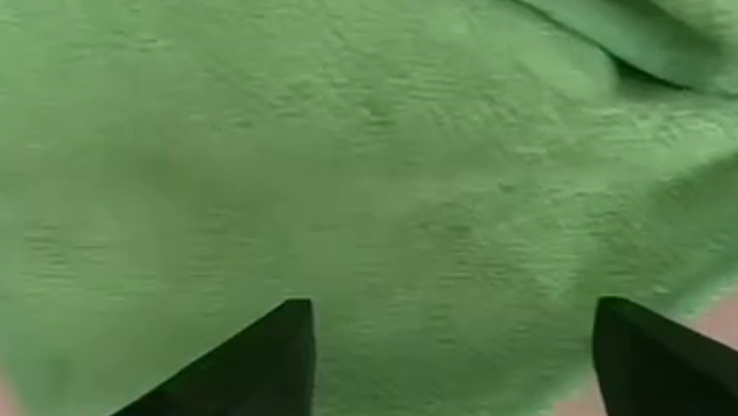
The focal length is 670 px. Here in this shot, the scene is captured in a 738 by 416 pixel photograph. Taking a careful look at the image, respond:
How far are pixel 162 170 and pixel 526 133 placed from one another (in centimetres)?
6.5

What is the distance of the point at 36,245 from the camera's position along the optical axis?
124mm

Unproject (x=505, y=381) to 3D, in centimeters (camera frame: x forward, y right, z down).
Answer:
(11.6, 2.4, 3.0)

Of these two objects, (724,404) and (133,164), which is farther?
(133,164)

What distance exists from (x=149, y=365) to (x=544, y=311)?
7.1 centimetres

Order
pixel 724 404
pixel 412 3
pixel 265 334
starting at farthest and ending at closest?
pixel 412 3, pixel 265 334, pixel 724 404

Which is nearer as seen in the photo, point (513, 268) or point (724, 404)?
point (724, 404)

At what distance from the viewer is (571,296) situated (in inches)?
4.58

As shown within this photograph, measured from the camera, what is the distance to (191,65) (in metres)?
0.122

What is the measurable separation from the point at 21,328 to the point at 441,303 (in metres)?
0.076

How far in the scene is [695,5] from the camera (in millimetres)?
100

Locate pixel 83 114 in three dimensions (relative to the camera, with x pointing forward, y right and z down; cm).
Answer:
(12.3, -5.1, -1.7)

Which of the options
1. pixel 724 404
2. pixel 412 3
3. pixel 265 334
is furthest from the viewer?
pixel 412 3

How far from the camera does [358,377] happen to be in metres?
0.118

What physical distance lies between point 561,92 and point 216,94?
0.060 meters

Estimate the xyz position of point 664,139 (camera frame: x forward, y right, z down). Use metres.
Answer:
(0.112, 0.051, -0.012)

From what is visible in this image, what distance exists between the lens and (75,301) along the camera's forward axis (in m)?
0.123

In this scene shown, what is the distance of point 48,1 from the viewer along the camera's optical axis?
0.403 ft

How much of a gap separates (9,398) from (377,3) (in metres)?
0.101

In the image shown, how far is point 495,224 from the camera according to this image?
11.8 centimetres

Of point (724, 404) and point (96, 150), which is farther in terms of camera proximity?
point (96, 150)

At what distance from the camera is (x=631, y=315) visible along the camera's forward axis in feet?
0.311

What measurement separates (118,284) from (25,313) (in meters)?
0.018
